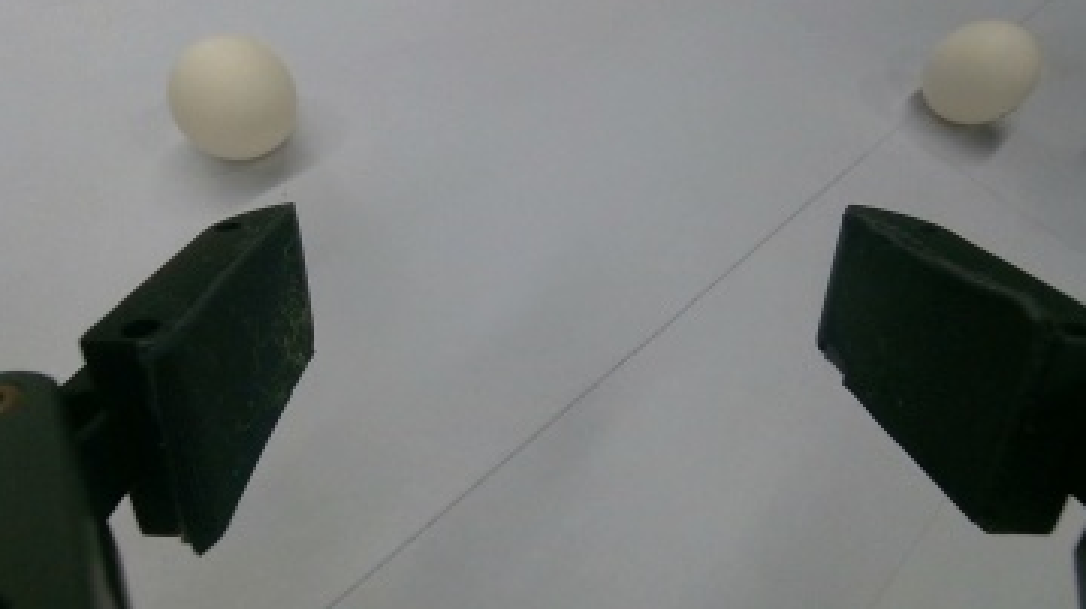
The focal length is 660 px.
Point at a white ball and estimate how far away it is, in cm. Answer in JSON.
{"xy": [233, 100], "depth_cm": 20.4}
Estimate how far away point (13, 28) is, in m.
0.253
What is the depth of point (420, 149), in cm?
24.0
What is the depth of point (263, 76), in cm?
20.9
